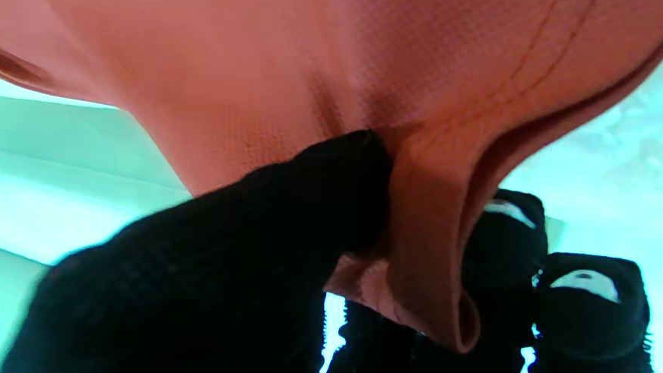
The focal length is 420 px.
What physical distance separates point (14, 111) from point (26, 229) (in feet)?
0.482

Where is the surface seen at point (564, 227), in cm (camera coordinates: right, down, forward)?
(13.5, 2.4, 23.6)

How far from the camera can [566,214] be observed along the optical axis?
0.735 feet

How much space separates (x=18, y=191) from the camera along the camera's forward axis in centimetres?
34.5

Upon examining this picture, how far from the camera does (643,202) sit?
0.188m

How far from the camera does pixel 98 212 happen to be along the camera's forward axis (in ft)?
1.033

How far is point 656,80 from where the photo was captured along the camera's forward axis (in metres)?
0.135

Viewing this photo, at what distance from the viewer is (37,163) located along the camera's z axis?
0.360 m

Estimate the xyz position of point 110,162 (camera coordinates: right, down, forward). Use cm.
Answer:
(-18.0, -1.9, 34.3)

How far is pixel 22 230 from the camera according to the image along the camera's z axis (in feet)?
1.135

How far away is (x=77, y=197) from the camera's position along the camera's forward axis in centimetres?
32.4

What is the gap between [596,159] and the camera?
0.178 metres

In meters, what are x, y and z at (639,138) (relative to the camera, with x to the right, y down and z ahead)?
(0.119, -0.018, 0.159)
